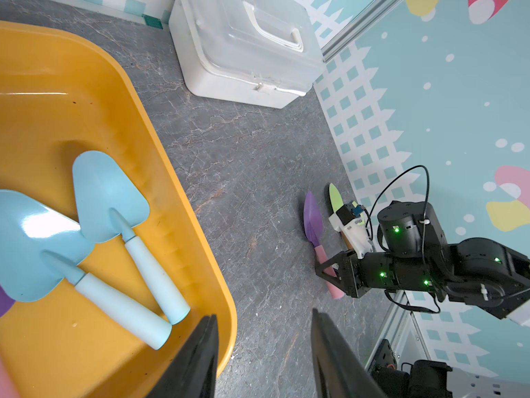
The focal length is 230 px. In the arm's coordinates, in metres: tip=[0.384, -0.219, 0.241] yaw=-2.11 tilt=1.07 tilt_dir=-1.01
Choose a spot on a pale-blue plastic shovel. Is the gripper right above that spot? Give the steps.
Pale-blue plastic shovel: at (30, 244)
Where the gripper would land: (137, 320)
Gap right in the picture ≈ -0.100 m
Gap up in the picture ≈ 0.058 m
Picture right, in the arm's axes = (cos(yaw), sin(yaw)) = (cos(-2.11), sin(-2.11)) = (-0.513, -0.858)
Picture up, in the arm's axes = (-sin(yaw), cos(yaw)) = (0.858, -0.513)
Move = gap right * picture right + gap up * picture up = -0.100 * (-0.513, -0.858) + 0.058 * (0.858, -0.513) = (0.101, 0.056) m
Goal = tip + move = (0.384, -0.219) + (0.101, 0.056) = (0.485, -0.163) m
Distance to move = sqrt(0.101^2 + 0.056^2) = 0.115 m
Lined up (within 0.02 m)? 0.115 >= 0.02, so no
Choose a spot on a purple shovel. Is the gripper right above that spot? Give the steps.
Purple shovel: at (314, 223)
Where the gripper would land: (137, 320)
Gap right in the picture ≈ 0.328 m
Gap up in the picture ≈ 0.174 m
Picture right, in the arm's axes = (cos(yaw), sin(yaw)) = (cos(-2.11), sin(-2.11)) = (-0.513, -0.858)
Picture up, in the arm's axes = (-sin(yaw), cos(yaw)) = (0.858, -0.513)
Move = gap right * picture right + gap up * picture up = 0.328 * (-0.513, -0.858) + 0.174 * (0.858, -0.513) = (-0.019, -0.371) m
Goal = tip + move = (0.384, -0.219) + (-0.019, -0.371) = (0.365, -0.590) m
Distance to move = sqrt((-0.019)^2 + (-0.371)^2) = 0.371 m
Lined up (within 0.02 m)? 0.371 >= 0.02, so no
